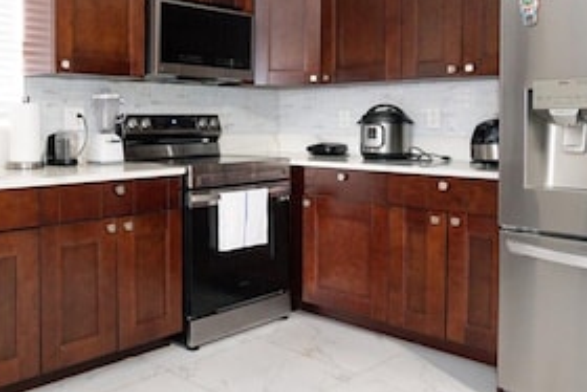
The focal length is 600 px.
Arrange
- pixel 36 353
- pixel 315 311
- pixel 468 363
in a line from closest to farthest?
1. pixel 36 353
2. pixel 468 363
3. pixel 315 311

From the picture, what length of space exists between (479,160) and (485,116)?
39cm

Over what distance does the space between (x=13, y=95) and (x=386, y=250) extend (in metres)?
2.15

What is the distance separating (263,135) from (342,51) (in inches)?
36.5

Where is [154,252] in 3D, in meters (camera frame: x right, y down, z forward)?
(-0.70, 0.28, 2.96)

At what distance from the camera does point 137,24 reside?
3111mm

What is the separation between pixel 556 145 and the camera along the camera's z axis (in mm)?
2565

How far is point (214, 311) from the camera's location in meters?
3.23

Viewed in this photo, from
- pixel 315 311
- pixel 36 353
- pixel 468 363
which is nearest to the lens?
pixel 36 353

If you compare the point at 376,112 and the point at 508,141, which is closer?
the point at 508,141

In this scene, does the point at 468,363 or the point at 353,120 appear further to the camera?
the point at 353,120

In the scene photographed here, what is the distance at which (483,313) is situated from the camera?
3055 millimetres

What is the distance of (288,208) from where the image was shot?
3618mm

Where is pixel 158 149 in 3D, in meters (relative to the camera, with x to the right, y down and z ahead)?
(-0.79, -0.27, 3.39)

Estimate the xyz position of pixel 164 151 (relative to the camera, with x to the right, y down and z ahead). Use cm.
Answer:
(-76, -26, 341)

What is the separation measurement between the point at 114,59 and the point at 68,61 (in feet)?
0.88

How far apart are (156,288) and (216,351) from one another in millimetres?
468

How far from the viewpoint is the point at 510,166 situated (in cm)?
265

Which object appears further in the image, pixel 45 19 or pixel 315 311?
pixel 315 311

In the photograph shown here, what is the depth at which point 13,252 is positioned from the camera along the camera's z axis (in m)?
2.40

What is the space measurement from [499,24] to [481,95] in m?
0.72

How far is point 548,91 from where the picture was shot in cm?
250

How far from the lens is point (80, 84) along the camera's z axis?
3245mm
